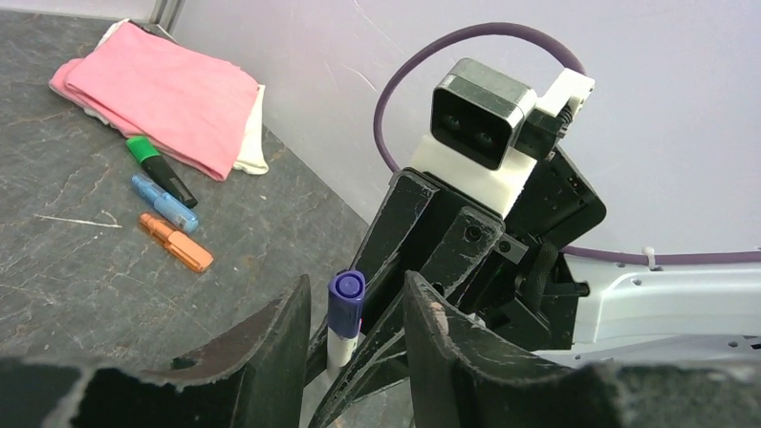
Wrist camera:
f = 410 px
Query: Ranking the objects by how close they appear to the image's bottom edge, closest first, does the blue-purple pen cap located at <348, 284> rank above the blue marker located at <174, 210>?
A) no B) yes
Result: B)
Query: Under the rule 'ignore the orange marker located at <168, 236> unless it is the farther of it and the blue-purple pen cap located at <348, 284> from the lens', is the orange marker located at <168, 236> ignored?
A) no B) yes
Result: A)
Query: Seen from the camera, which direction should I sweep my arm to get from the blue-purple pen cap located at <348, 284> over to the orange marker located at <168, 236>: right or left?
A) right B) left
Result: B)
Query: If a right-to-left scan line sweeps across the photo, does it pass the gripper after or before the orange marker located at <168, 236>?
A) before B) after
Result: A)
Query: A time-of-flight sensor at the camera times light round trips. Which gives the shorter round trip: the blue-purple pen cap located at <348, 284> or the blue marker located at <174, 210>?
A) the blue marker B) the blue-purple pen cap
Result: B)
